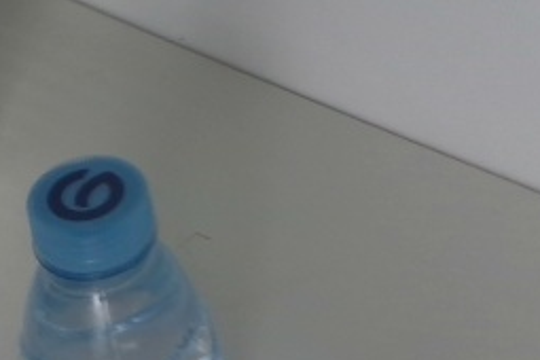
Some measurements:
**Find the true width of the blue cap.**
approx. 3.0 cm

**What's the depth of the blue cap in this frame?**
approx. 23.1 cm

